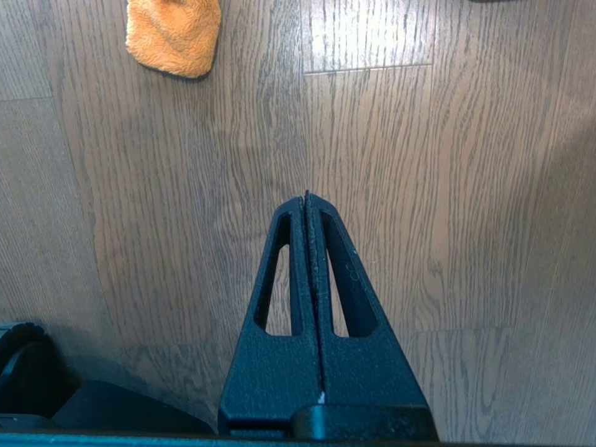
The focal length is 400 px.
whether the point at (5, 181) is farther from the viewer than the cloth at (174, 34)
True or false?
true
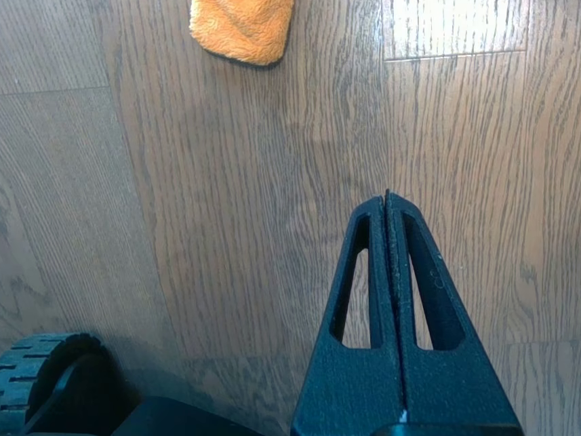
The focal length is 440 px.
whether the point at (275, 390) is farther from the viewer than the wheel at (22, 379)
True or false?
true
